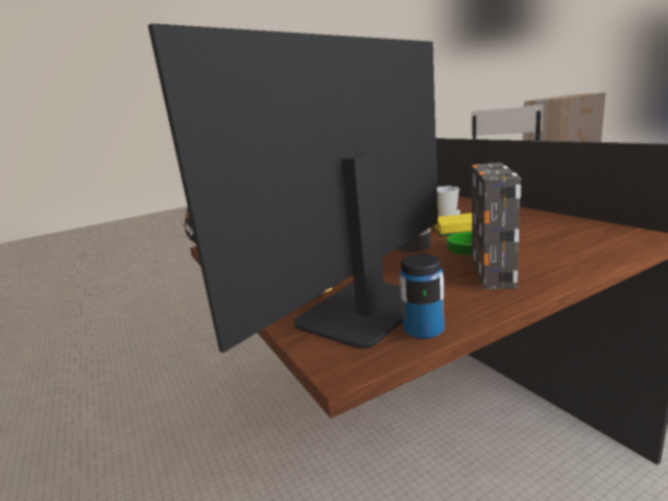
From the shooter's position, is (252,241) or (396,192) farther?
(396,192)

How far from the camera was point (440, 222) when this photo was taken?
1149 millimetres

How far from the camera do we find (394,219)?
0.830 m

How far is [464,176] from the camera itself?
150.5cm

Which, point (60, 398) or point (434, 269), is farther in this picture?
point (60, 398)

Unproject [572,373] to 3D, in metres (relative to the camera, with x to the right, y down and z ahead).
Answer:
(0.723, 0.372, 1.319)

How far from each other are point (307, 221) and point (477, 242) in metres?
0.410

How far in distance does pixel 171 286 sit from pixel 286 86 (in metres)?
2.448

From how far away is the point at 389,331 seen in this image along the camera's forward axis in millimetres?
707

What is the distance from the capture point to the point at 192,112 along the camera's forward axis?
1.552 ft

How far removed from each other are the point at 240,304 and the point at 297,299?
0.108 meters

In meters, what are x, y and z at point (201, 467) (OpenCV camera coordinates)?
(-0.401, 0.658, 1.322)

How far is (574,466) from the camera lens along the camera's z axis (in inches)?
46.62

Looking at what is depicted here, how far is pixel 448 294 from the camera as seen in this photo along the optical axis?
820mm

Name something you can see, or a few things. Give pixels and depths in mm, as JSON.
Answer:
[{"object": "sponge", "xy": [453, 224], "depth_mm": 1139}, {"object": "jar", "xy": [422, 295], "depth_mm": 652}, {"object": "box", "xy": [495, 224], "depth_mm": 779}, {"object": "monitor", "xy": [301, 171], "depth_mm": 616}]

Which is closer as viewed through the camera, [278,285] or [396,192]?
[278,285]

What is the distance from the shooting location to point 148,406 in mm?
1630

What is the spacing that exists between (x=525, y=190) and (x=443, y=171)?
35.5 centimetres
